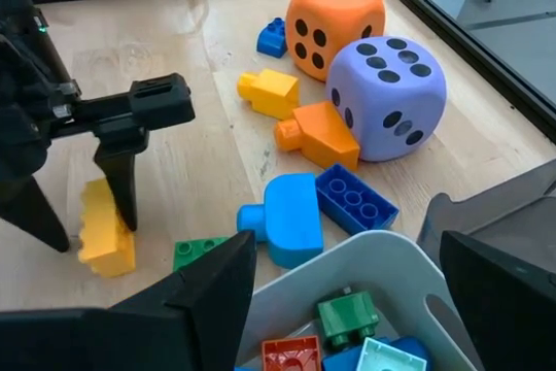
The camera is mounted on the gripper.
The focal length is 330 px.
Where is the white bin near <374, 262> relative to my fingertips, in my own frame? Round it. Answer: Using the gripper's own axes, the move from the fingertips to the white bin near <374, 262> is 0.02 m right, 0.05 m down and 0.06 m forward.
